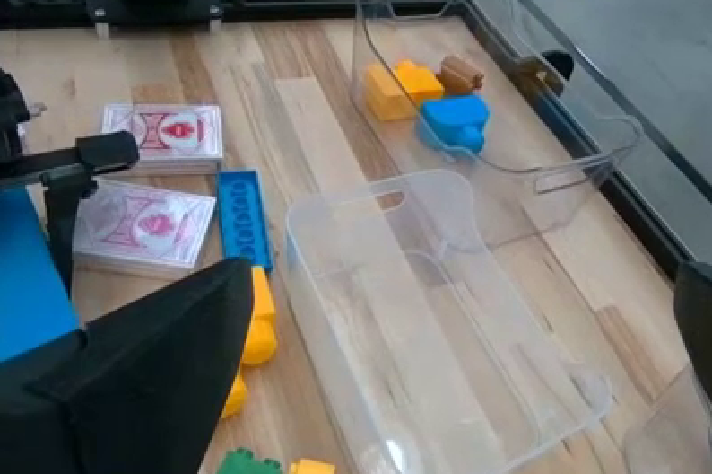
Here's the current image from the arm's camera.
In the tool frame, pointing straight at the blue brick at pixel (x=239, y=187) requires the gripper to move down.
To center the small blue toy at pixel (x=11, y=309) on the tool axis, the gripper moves 10 inches to the left and 5 inches down.
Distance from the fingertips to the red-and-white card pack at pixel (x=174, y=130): 17 inches.
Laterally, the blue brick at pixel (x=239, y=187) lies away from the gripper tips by 6 inches to the left.
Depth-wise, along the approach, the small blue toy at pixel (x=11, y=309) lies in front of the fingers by 8 inches.
